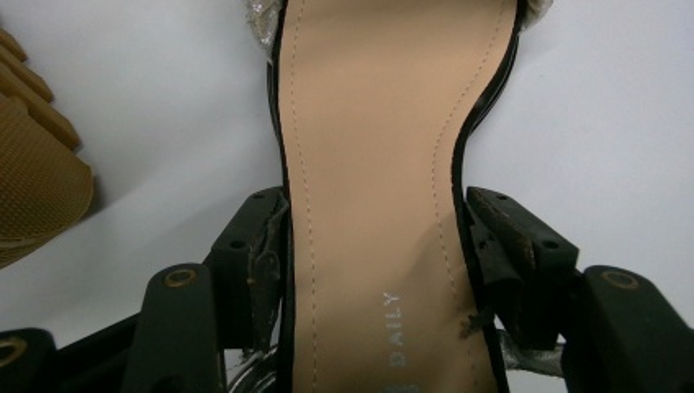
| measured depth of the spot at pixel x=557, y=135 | 0.133 metres |
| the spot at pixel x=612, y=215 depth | 0.132 metres |
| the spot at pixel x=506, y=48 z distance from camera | 0.100 metres |
